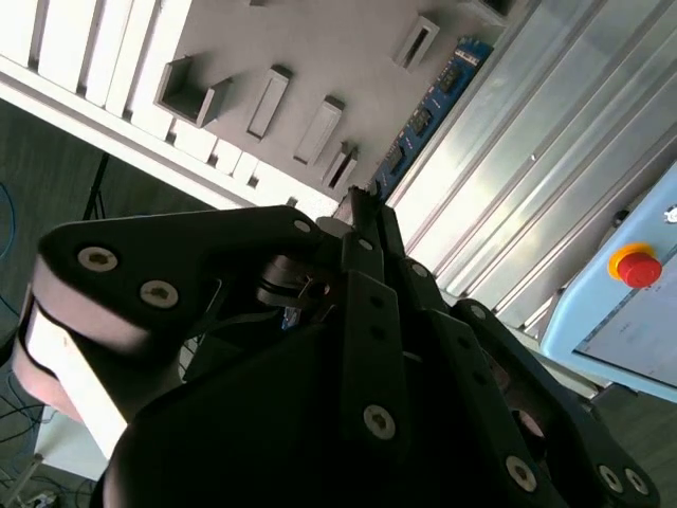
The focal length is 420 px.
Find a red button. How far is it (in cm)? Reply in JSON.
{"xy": [640, 270], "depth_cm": 33.6}
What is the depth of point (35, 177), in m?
1.336
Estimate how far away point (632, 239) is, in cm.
34.0
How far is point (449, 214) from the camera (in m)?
0.384
